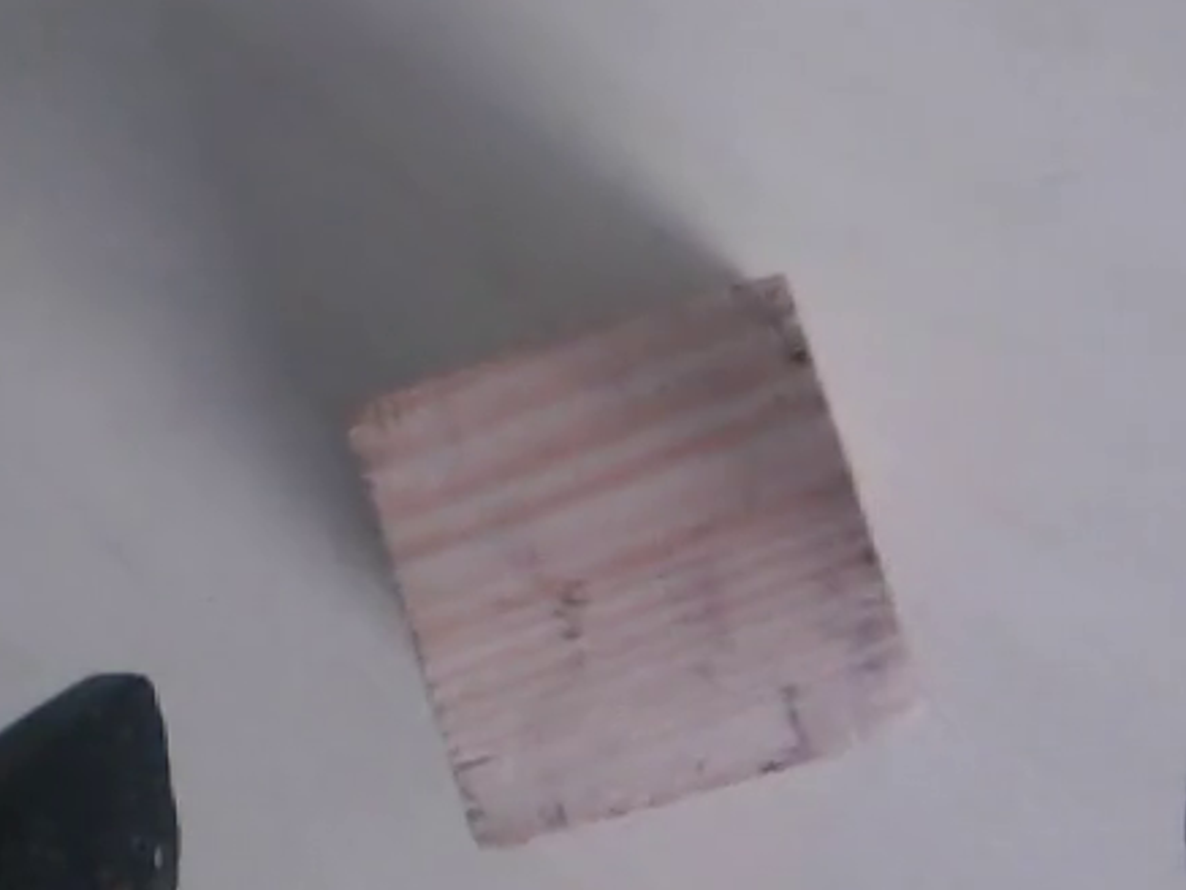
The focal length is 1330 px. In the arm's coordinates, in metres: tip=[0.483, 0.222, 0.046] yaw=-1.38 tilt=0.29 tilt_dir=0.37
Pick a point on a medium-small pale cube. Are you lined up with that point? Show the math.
Medium-small pale cube: pixel (636, 565)
Spot straight below the gripper: (687, 699)
Offset right in the image: about -0.006 m
Offset up in the image: about 0.013 m
Image right, in the arm's axes = (cos(yaw), sin(yaw)) = (cos(-1.38), sin(-1.38)) = (0.190, -0.982)
Image up, in the arm's axes = (-sin(yaw), cos(yaw)) = (0.982, 0.190)
Move = offset right * image right + offset up * image up = -0.006 * (0.190, -0.982) + 0.013 * (0.982, 0.190) = (0.012, 0.008) m
Target = tip + move = (0.483, 0.222) + (0.012, 0.008) = (0.495, 0.230) m
Length of the move = sqrt(0.012^2 + 0.008^2) = 0.014 m
Lined up (within 0.02 m)? 0.014 < 0.02, so yes
